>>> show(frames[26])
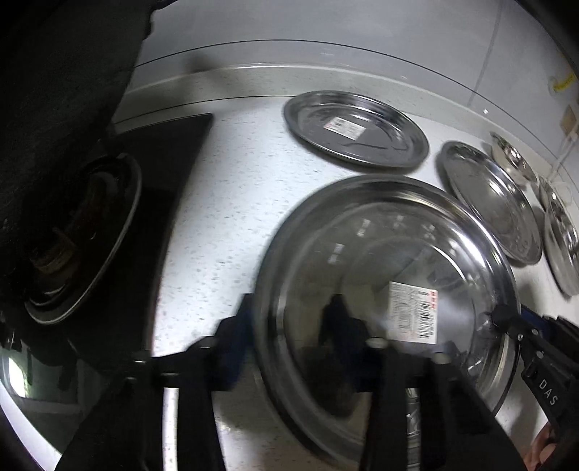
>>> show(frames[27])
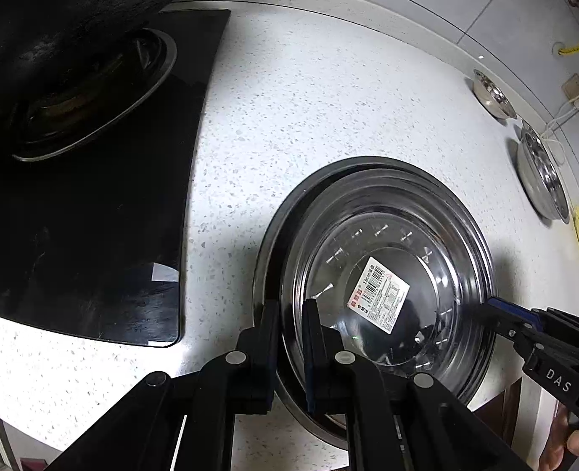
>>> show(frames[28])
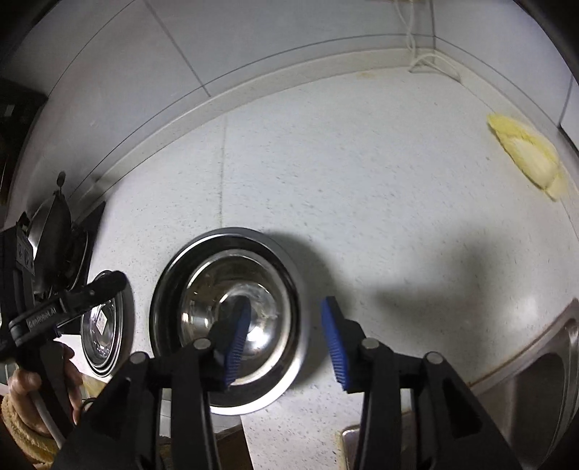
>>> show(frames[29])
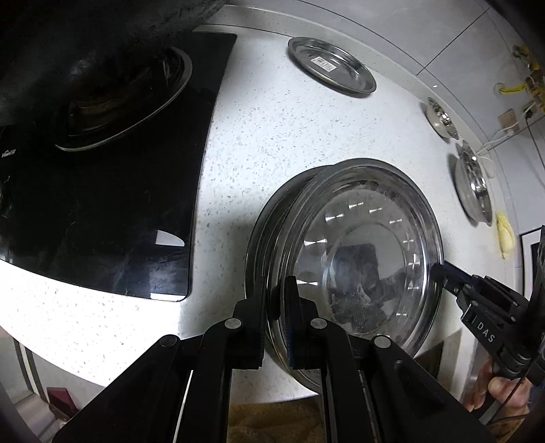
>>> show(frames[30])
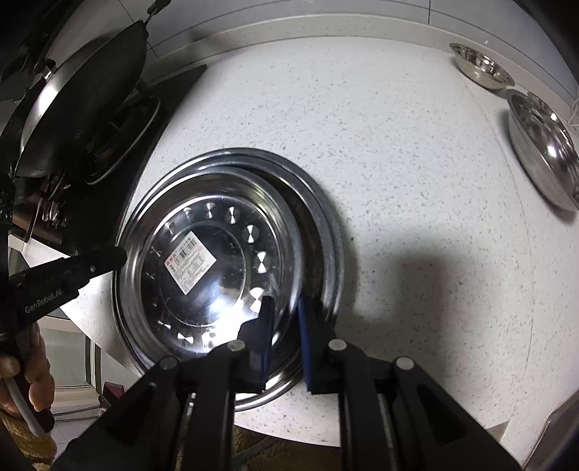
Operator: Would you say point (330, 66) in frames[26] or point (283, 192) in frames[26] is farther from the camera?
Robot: The more distant is point (330, 66) in frames[26].
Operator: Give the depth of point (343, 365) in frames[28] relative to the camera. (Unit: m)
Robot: The depth is 0.075 metres.
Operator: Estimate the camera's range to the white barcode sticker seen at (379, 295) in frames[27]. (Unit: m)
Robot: 0.146 metres.
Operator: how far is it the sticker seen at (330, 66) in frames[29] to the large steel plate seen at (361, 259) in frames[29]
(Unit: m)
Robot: ~0.344 metres
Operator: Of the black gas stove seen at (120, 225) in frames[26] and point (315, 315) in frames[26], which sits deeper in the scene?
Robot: The farther one is the black gas stove seen at (120, 225) in frames[26].
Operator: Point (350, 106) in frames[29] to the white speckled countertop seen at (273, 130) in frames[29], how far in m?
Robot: About 0.150 metres.
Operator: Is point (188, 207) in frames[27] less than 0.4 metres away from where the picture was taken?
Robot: yep
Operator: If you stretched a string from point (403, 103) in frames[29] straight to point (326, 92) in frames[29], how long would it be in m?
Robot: It's about 0.235 metres.
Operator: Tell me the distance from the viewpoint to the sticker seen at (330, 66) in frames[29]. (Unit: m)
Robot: 0.282 metres from the camera.
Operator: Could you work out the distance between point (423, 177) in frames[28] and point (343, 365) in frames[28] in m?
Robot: It comes to 0.250 metres.
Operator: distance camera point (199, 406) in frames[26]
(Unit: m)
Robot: Roughly 0.047 metres from the viewpoint.
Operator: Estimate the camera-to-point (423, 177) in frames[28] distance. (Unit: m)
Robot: The camera is 0.230 metres from point (423, 177) in frames[28].
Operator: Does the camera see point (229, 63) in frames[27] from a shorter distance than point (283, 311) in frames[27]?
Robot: nope
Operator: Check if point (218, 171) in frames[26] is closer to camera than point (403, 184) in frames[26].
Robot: nope
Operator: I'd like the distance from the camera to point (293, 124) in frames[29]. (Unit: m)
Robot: Its depth is about 0.214 metres.
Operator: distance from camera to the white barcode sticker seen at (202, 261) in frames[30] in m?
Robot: Estimated at 0.136 metres.
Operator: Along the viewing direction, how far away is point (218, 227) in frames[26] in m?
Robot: I'd estimate 0.155 metres.
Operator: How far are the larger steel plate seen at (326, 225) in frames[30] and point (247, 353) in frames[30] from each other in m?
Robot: approx 0.079 metres
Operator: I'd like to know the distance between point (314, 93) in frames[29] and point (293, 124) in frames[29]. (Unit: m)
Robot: Roughly 0.085 metres.
